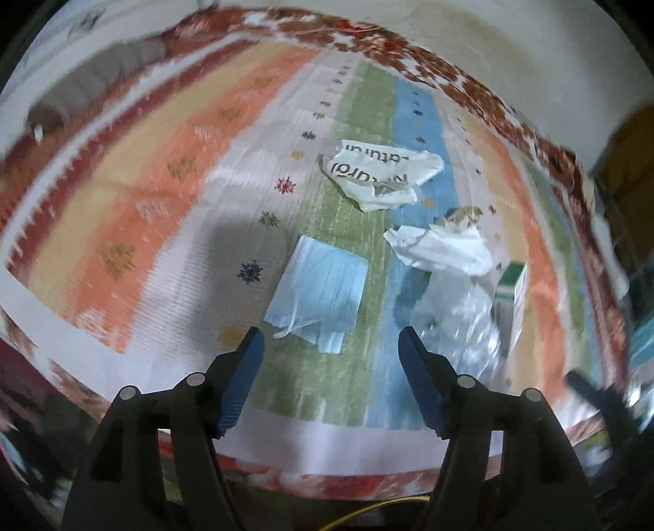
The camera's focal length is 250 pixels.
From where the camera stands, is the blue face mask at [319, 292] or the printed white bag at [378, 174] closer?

The blue face mask

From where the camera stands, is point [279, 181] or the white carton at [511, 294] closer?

The white carton at [511, 294]

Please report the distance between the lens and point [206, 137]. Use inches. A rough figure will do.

11 inches

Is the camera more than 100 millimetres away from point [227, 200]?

Yep

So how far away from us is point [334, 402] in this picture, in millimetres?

189 millimetres

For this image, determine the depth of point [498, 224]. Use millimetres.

368 millimetres

